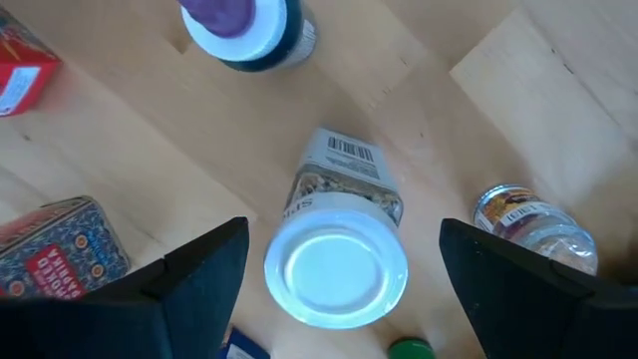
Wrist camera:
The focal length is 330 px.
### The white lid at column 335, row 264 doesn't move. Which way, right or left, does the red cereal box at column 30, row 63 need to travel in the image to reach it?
Right

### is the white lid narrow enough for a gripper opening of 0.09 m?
Yes

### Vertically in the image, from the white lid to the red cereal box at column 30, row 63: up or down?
Up

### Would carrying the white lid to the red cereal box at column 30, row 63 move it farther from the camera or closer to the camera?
Farther

